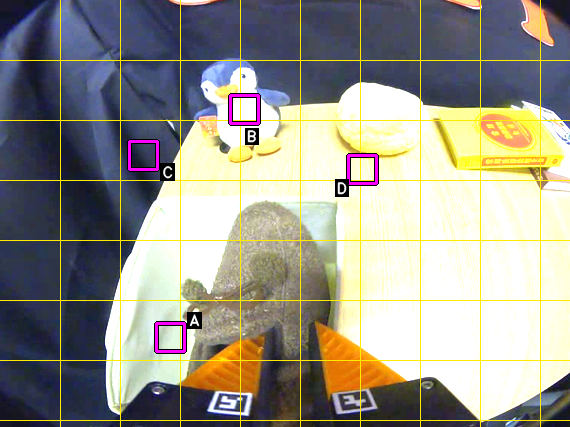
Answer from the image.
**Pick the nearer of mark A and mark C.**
mark A

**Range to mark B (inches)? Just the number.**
16.7

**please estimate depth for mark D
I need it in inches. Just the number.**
17.2

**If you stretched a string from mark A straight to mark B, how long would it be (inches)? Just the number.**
17.0

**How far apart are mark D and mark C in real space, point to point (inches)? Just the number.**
28.4

